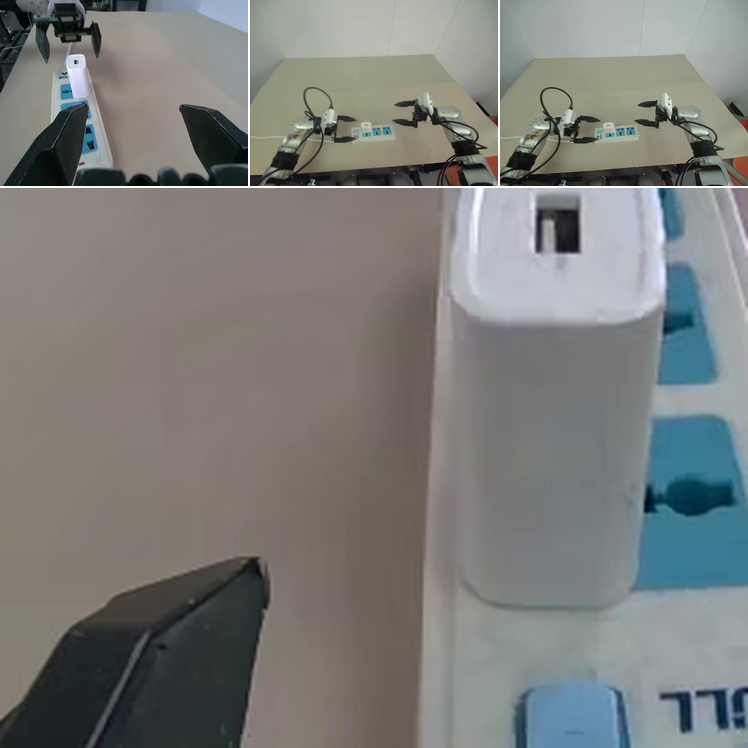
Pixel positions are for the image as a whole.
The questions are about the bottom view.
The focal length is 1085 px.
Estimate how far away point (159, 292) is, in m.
0.23
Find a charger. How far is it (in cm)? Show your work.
Location: (555, 383)
Opposite edges: (451, 374), (656, 374)
Size in pixels = 656 - 451 = 205 px
Actual size ~ 2.1 cm
Depth = focal length * actual size / size in pixels = 1085 * 2.1 / 205 = 11.1 cm
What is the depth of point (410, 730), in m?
0.15
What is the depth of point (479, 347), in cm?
10.9
